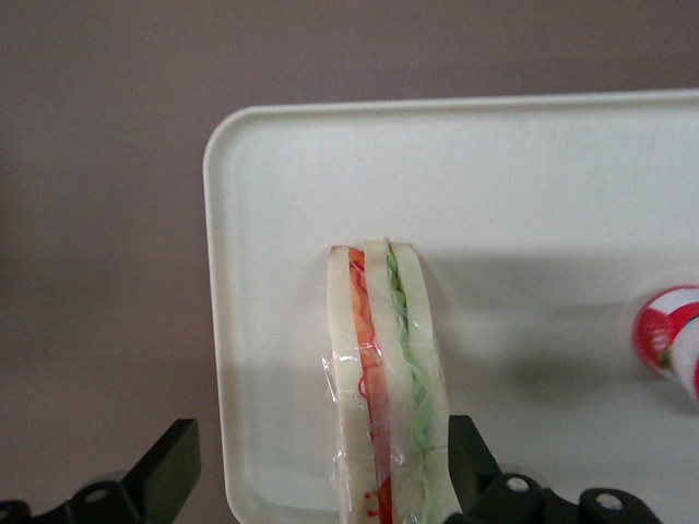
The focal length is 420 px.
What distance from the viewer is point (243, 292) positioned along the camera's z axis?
0.252m

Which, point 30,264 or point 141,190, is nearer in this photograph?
point 141,190

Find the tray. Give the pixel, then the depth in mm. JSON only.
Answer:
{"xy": [524, 197], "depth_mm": 219}

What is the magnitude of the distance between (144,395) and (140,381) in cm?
1.0

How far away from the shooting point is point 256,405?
26.4 centimetres

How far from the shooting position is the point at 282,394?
26.1cm

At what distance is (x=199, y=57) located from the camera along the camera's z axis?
9.23 inches

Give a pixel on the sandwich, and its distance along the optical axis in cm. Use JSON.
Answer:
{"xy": [381, 372], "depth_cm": 18.2}

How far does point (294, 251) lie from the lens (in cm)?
24.3

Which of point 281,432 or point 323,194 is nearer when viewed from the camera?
point 323,194

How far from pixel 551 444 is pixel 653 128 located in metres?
0.176

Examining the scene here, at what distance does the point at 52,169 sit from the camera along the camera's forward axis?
0.261 metres

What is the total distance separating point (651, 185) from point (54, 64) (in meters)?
0.337

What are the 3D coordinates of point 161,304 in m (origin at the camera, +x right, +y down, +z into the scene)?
(-0.120, 0.022, 0.265)

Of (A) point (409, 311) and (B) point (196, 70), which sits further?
(B) point (196, 70)

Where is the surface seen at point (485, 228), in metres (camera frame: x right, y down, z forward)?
(0.070, -0.021, 0.225)

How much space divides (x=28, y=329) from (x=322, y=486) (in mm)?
223

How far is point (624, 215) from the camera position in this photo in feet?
0.698

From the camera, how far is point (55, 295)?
276mm
